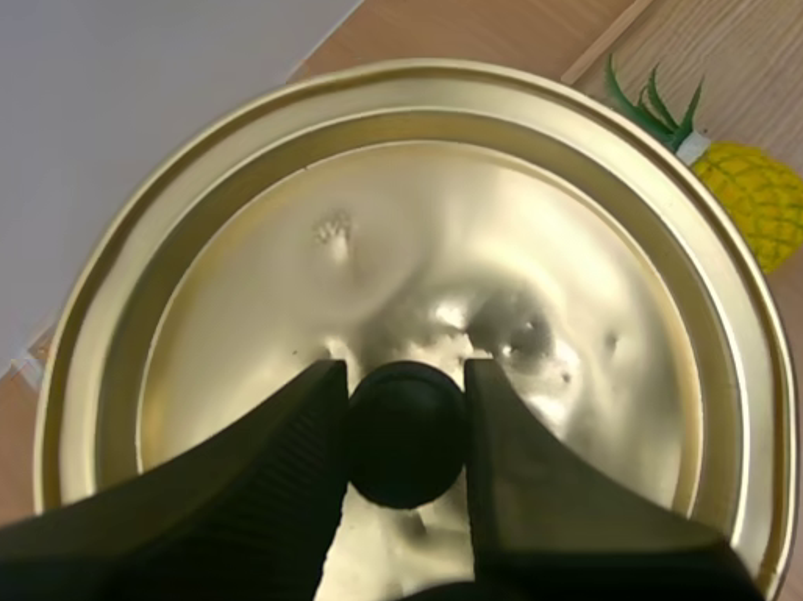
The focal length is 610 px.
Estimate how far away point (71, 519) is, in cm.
6.3
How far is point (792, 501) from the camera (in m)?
0.127
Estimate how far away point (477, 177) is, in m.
0.148
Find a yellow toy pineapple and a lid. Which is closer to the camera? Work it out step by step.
Yellow toy pineapple: pixel (770, 203), depth: about 27.1 cm
Lid: pixel (438, 211), depth: about 14.7 cm
Comparison: 14.7 < 27.1
Closer: lid
